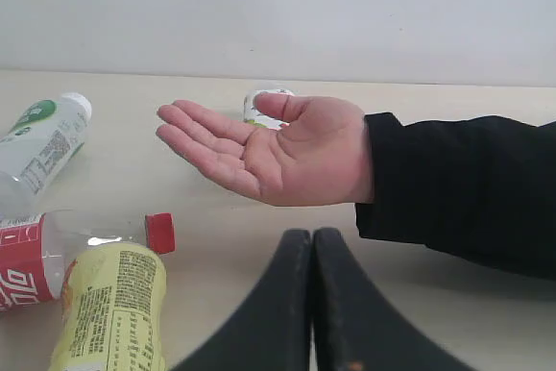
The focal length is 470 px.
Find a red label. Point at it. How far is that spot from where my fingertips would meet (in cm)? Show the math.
Where the fingertips would meet: pixel (312, 266), depth ≈ 12.0 cm
Red label: pixel (24, 287), depth ≈ 29.6 cm
Forward = object depth − fingertip depth = 29.6 − 12.0 = 17.6 cm
Right of the fingertips ≈ -17.6 cm
Down from the fingertips ≈ 6.2 cm
Distance = √(forward² + right² + down²) = √(17.6² + (-17.6)² + 6.2²) = 25.7 cm
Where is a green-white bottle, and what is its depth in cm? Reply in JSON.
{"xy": [48, 134], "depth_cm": 43.8}
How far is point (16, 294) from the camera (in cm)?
29.7
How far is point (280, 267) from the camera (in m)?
0.095
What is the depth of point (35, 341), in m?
0.322
